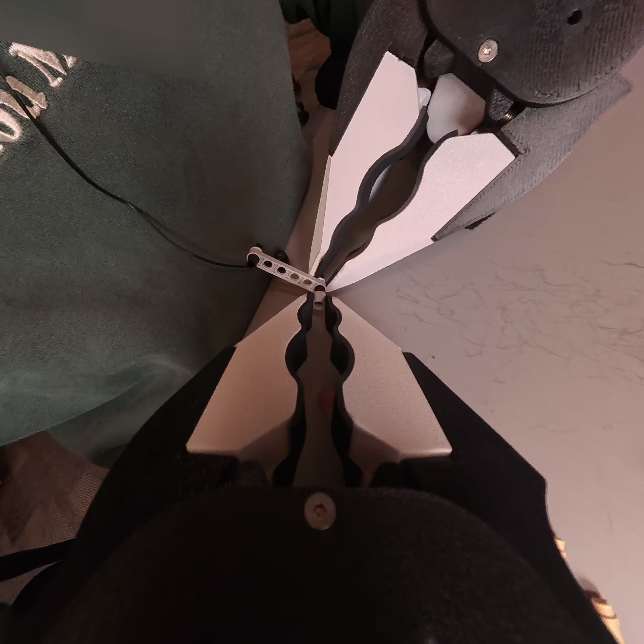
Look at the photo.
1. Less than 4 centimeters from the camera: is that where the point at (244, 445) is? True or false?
False
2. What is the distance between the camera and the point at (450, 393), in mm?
79 millimeters
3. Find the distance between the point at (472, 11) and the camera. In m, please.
0.089 meters
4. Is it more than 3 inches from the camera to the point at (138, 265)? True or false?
True
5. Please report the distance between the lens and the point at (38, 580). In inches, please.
6.4 inches
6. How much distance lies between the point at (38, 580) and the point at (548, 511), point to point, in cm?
27.5 centimeters
